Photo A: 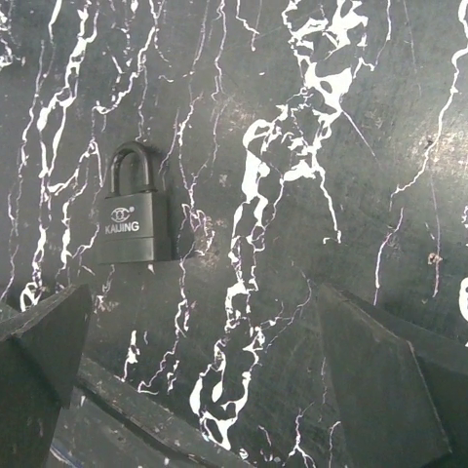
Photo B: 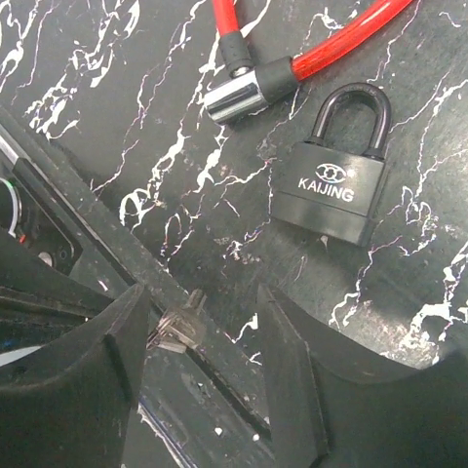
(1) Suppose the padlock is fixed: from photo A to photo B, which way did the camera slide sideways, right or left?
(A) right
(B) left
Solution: B
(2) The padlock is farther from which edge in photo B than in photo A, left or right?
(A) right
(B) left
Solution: B
